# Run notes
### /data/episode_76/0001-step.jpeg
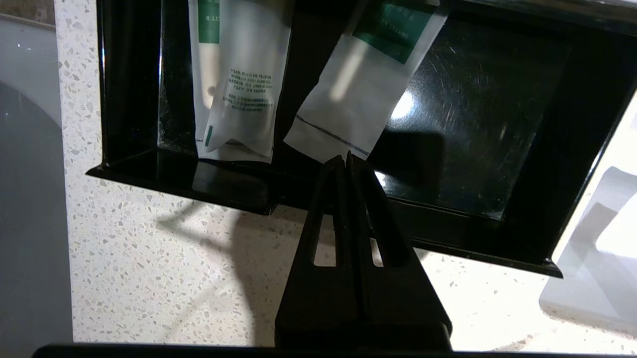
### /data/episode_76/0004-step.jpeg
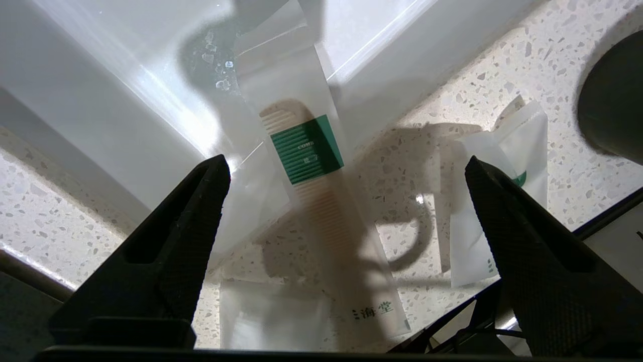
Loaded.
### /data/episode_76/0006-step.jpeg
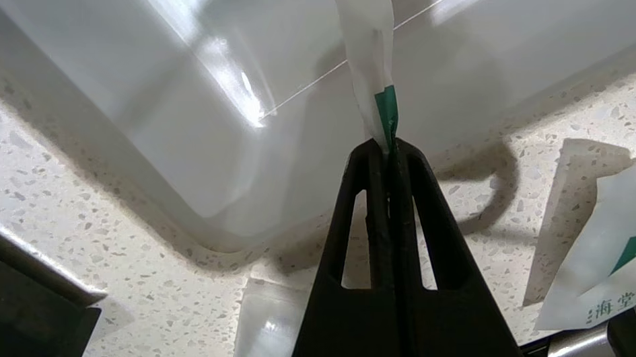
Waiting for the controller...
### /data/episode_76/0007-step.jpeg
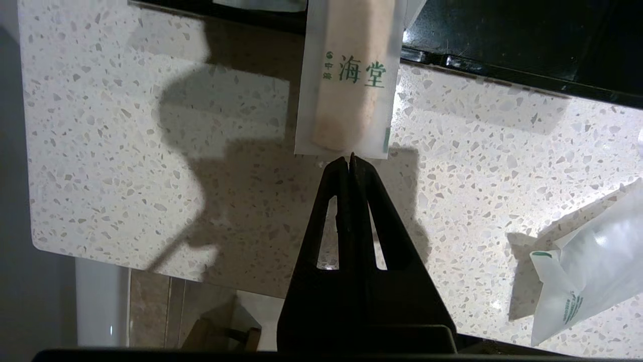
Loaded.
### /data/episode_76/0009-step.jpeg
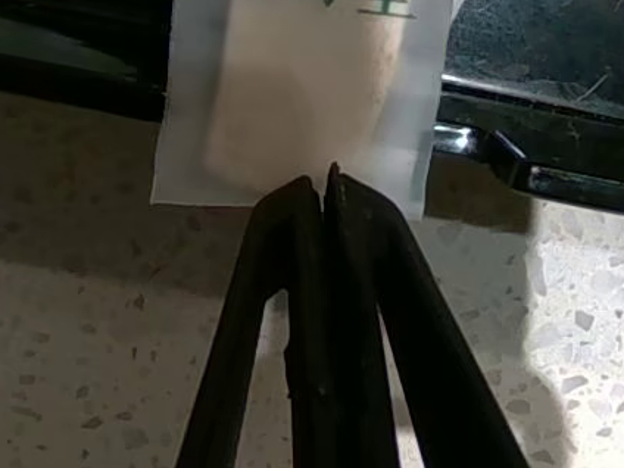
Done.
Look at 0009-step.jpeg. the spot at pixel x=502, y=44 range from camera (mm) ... 163
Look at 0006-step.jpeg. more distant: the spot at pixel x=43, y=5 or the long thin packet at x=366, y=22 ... spot at pixel x=43, y=5
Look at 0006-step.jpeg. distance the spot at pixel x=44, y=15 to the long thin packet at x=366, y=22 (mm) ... 133
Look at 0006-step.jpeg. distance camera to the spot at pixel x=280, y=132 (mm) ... 264
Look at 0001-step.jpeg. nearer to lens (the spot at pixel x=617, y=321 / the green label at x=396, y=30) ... green label at x=396, y=30
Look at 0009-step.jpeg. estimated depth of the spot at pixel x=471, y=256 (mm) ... 178
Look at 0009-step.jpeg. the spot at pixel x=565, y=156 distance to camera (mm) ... 130
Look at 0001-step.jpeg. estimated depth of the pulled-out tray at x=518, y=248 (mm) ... 152
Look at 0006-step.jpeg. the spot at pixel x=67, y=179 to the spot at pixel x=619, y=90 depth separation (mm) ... 25
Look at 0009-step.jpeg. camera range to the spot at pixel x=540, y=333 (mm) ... 183
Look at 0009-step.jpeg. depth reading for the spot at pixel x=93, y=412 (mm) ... 183
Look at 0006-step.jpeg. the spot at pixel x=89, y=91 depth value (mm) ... 184
